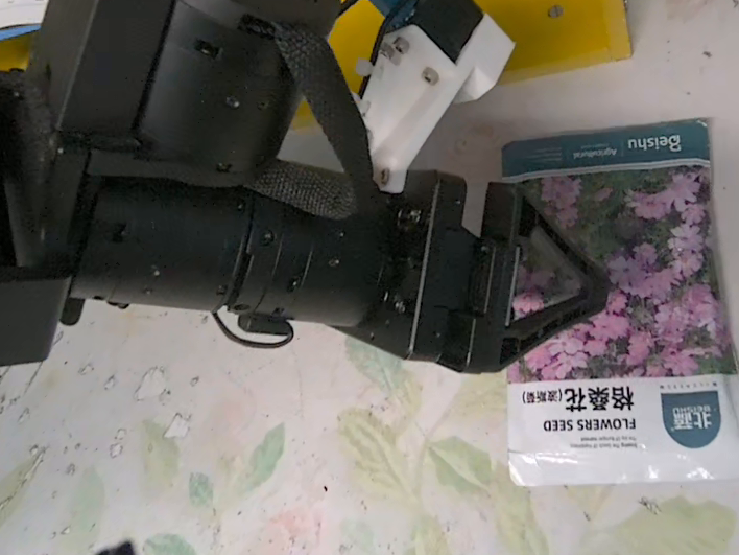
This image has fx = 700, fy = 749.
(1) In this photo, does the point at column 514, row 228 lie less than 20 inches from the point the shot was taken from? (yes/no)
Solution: Yes
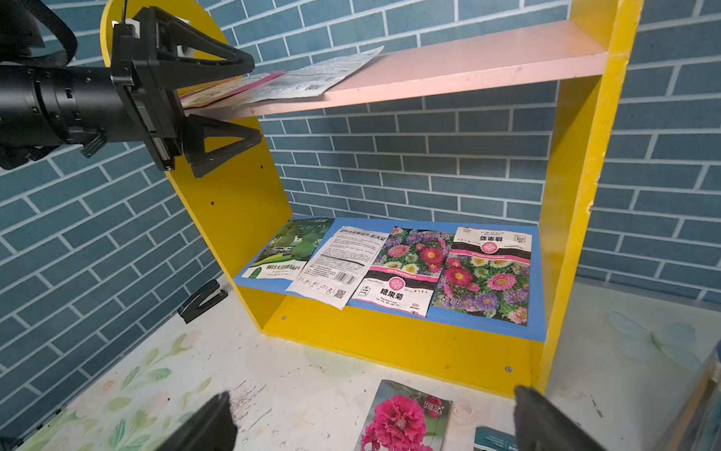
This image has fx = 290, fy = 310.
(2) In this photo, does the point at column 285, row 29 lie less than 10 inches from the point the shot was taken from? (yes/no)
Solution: No
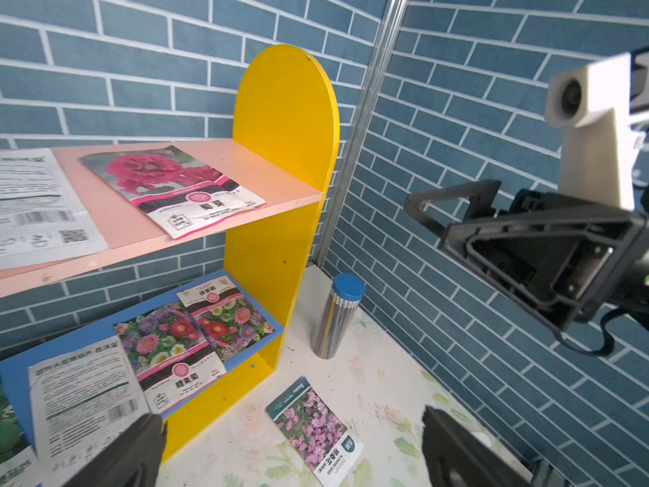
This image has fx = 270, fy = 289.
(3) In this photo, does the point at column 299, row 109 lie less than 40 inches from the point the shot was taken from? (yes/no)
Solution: Yes
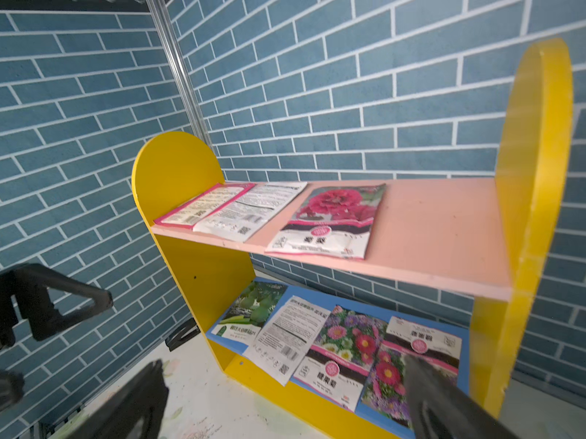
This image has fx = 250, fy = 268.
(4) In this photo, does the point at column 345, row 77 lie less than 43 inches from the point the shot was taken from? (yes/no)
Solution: Yes
